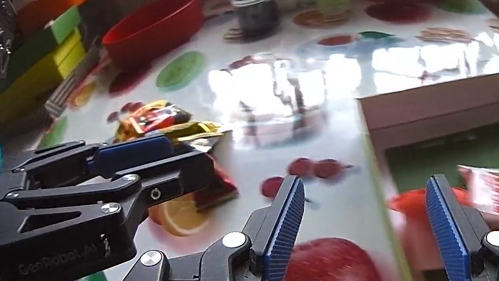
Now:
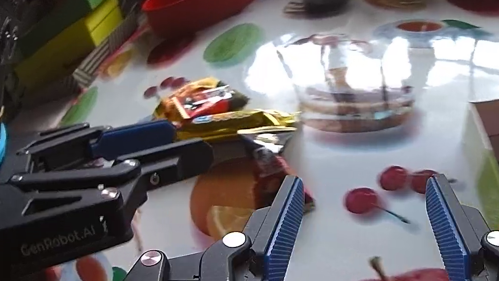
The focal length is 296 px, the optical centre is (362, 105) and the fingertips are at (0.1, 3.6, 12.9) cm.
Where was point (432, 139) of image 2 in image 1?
[335, 133]
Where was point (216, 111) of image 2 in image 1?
[164, 125]
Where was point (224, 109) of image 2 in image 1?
[170, 124]
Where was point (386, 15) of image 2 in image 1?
[311, 33]
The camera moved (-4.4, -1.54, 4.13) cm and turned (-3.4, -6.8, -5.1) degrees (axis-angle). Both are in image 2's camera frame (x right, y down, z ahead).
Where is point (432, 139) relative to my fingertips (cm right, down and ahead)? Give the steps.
Same point in image 1: (335, 133)
Lens distortion: small
Without the rotation = (335, 133) rotated by (3.4, 6.8, 5.1) degrees = (369, 114)
Shift in x = 369 - 432 = -63 px
Pixels from centre = 369 - 362 = 7 px
Depth = (focal length * move right - pixels from centre * move ahead) / shift = (296 * (-4.4) - 7 * 4.13) / (-63) = (-1302.4 - 28.91) / (-63) = -1331.31 / (-63) = 21.1 cm
Right of the camera = (x - centre x) * depth / focal length = (432 - 362) * 21.1 / 296 = 5.0 cm
Down from the camera = (y - centre y) * depth / focal length = (139 - 105) * 21.1 / 296 = 2.4 cm
Offset = (right, down, depth) - fingertips = (5.0, 2.4, 21.1) - (0.1, 3.6, 12.9) = (4.9, -1.2, 8.2) cm
Would closing now pinch that exact spot? no
